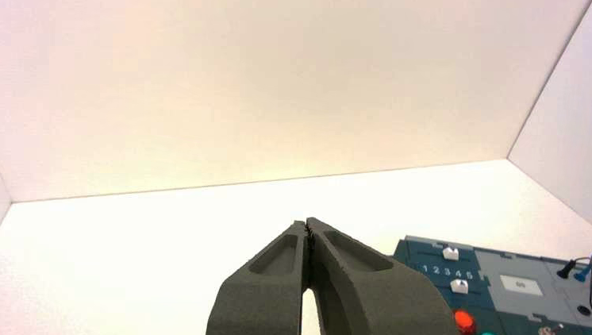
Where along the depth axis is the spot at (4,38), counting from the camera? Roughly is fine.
48 cm
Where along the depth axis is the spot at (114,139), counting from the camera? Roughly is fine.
60 cm
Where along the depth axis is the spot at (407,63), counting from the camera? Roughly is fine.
68 cm
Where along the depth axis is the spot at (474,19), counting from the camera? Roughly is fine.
66 cm
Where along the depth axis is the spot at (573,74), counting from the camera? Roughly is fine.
75 cm
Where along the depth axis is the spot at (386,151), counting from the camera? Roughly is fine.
79 cm
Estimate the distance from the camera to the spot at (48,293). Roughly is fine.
48 cm
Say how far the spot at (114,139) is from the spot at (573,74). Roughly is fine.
94 cm
